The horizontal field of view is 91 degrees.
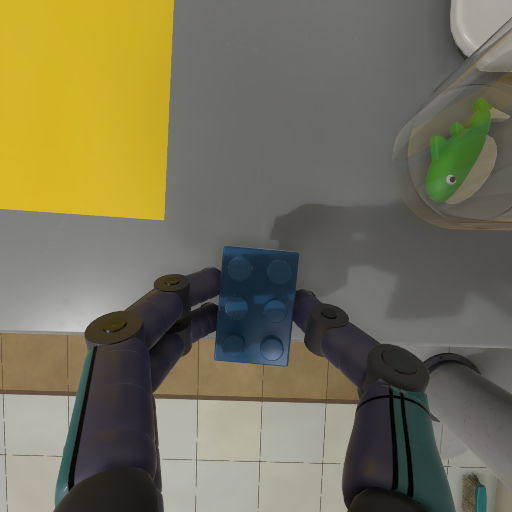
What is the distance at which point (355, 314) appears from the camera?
0.13 meters

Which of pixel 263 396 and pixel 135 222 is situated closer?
pixel 135 222

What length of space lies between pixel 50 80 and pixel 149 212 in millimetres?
80

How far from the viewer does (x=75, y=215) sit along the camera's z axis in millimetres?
129

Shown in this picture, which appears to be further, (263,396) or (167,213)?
(263,396)

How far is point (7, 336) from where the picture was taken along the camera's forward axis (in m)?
0.91

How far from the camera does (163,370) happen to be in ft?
0.23

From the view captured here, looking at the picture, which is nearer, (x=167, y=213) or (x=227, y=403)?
(x=167, y=213)

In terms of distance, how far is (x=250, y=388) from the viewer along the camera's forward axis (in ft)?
3.04

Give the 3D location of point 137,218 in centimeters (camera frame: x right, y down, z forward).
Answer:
(-6.1, -1.9, 12.9)

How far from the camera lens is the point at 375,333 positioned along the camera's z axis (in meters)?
0.13

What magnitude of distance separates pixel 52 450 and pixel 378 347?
1.38 m

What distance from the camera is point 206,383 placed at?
3.029 feet

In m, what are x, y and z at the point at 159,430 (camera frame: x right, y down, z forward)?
(-0.361, 0.653, 0.935)

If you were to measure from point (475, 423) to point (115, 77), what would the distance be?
0.75 m

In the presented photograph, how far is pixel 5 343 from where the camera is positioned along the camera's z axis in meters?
0.91

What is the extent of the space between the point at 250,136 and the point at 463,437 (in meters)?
0.73

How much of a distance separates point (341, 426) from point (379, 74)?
1.12 metres

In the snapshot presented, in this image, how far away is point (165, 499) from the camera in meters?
0.95

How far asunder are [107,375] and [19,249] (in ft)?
0.43

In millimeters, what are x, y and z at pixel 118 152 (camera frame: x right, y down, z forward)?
(-69, -52, 126)
